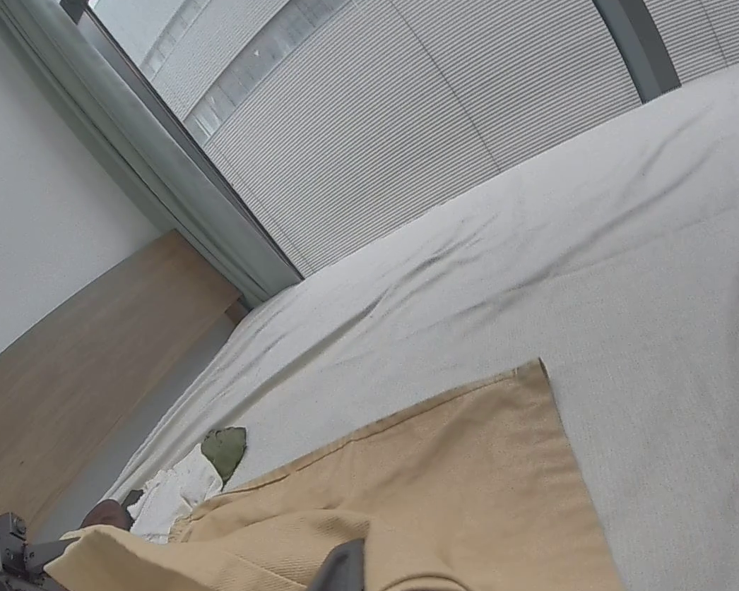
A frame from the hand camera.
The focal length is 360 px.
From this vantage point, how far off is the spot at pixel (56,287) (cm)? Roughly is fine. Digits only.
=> 98
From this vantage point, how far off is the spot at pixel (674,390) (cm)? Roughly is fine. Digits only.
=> 19
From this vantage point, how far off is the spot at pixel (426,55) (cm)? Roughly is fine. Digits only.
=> 99
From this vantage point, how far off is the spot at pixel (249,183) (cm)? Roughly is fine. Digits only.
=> 135
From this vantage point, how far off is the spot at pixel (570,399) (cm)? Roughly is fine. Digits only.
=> 25
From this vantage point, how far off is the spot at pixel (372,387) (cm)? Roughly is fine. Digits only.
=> 44
